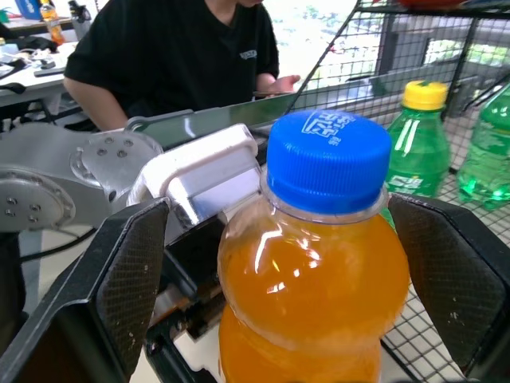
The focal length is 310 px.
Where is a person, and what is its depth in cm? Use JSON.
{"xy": [176, 48], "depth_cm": 77.6}
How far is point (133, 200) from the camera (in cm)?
12.9
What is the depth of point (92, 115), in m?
0.823
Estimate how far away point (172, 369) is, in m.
0.129
